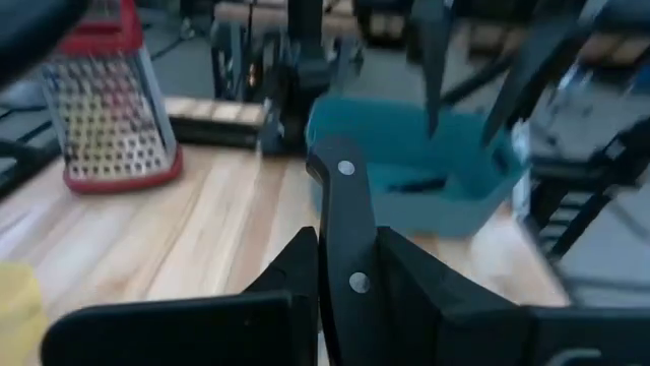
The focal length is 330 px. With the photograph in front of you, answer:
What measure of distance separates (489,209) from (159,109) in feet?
1.499

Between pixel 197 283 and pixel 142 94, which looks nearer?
pixel 197 283

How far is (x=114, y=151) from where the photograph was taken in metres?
0.438

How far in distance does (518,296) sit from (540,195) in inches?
12.50

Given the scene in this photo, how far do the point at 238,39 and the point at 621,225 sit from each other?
8.275 ft

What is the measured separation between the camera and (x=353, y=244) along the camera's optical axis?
0.301 feet

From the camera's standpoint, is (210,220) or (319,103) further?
(319,103)

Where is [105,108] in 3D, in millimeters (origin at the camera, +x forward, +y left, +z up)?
(411, 280, 98)

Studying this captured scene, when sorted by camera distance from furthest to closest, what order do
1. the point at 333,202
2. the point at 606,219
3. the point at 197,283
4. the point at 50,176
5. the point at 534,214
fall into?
the point at 606,219 → the point at 534,214 → the point at 50,176 → the point at 197,283 → the point at 333,202

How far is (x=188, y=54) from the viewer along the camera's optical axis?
334.4 centimetres

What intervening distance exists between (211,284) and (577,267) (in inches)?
77.39

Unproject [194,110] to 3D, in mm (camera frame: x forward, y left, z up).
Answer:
(680, 275, 157)

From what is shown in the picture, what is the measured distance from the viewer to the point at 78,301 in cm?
33.1

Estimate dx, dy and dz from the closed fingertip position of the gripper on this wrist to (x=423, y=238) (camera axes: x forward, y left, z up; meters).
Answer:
(0.343, -0.122, -0.053)

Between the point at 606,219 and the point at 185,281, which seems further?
the point at 606,219

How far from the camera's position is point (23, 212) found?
1.371ft

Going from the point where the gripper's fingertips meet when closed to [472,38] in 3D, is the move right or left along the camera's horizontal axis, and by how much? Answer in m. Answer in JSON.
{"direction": "right", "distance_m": 0.086}

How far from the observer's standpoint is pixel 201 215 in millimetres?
448

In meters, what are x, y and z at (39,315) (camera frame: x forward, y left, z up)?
(0.287, 0.254, -0.114)

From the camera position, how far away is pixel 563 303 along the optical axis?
1.270ft

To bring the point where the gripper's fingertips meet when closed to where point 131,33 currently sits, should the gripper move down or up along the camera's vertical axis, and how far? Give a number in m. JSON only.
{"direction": "up", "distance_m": 0.198}

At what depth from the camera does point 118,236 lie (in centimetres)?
40.4

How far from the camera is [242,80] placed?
6.409 feet

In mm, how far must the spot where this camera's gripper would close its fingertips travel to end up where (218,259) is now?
321

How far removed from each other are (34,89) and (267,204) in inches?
96.79

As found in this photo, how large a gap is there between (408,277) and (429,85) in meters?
0.169

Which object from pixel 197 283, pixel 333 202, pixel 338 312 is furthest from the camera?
pixel 197 283
